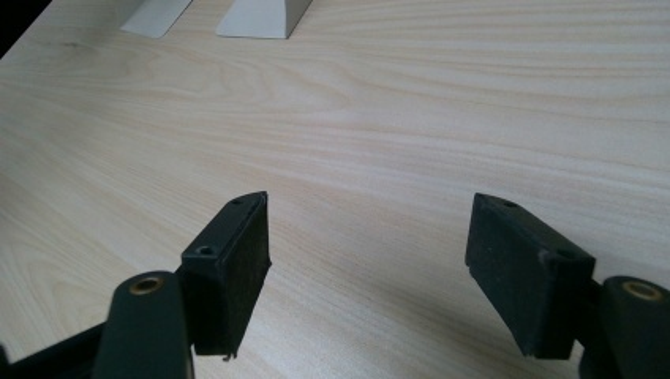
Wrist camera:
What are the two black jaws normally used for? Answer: They are used to grip and hold objects.
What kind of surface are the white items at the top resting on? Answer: A light wood-grain tabletop
need distance pixel x=433, y=294 to the table at x=395, y=101
Use centimetres. Answer: 9.8 centimetres
I'd like the distance from the camera to pixel x=612, y=59. Use centimetres. Answer: 14.2 centimetres
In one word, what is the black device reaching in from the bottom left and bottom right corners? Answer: Gripper
